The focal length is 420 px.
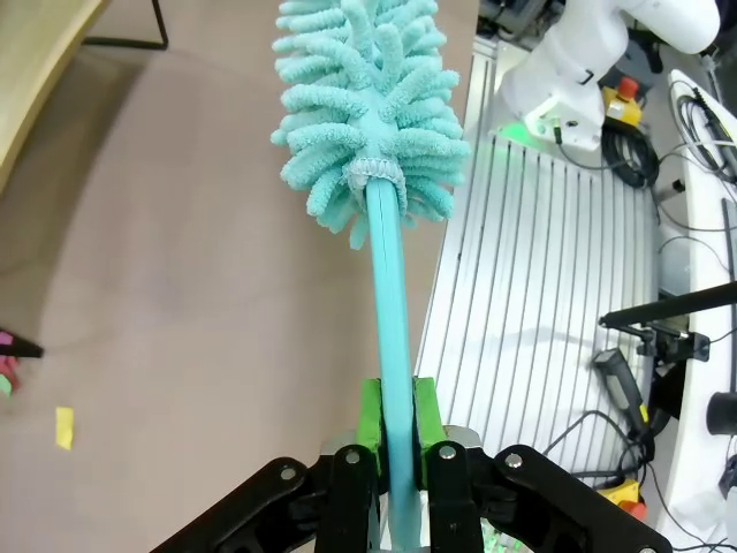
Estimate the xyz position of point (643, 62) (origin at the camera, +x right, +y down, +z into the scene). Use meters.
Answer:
(1.181, -0.965, 1.376)

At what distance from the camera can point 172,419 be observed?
1.196 feet

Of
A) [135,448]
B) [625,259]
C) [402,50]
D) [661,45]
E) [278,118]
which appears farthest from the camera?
[661,45]

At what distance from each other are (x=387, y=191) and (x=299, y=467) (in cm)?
8.3

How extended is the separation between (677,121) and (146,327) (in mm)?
998

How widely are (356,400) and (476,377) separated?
9.52 inches

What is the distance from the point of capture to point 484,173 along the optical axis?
2.150 ft

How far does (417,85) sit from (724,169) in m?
0.946

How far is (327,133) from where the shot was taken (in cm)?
12.6

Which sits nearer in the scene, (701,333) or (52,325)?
(52,325)

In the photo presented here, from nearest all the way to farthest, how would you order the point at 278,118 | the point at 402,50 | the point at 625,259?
the point at 402,50
the point at 278,118
the point at 625,259

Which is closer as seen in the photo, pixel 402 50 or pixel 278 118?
pixel 402 50

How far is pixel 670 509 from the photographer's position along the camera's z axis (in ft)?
1.617

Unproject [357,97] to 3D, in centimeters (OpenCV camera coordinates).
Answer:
(-0.5, -6.1, 12.8)

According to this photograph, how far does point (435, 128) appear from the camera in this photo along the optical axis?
0.445 ft

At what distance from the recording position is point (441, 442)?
107mm

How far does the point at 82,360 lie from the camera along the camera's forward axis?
13.93 inches

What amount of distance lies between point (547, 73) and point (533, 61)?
0.039 meters

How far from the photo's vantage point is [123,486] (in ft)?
1.109

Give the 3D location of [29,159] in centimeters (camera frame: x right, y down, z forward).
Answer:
(-42.5, -15.3, 37.4)

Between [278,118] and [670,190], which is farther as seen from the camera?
[670,190]

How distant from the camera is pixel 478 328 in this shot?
1.960ft

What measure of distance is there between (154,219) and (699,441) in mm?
877
